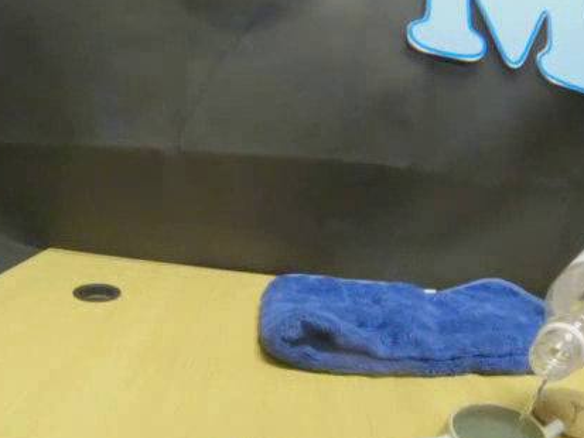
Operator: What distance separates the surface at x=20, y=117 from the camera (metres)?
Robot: 0.549 metres
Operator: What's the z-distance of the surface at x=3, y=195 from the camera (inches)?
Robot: 22.8 inches
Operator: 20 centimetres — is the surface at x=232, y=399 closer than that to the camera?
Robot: No
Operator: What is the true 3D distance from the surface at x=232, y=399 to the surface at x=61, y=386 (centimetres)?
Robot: 13.6 centimetres
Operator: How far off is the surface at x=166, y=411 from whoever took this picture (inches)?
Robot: 11.4 inches
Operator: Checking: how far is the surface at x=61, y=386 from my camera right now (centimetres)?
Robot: 29.2 centimetres
